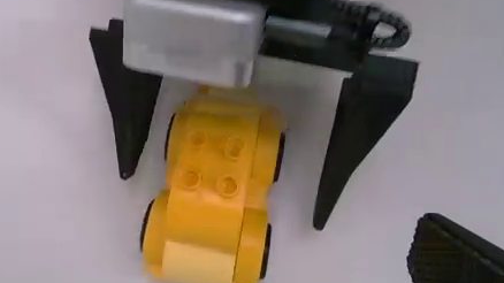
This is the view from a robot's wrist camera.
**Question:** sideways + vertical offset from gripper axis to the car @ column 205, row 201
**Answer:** Move the gripper 0.5 centimetres to the right and 6.4 centimetres down.

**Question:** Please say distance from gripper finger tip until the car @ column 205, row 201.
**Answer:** 10.7 centimetres, roughly.

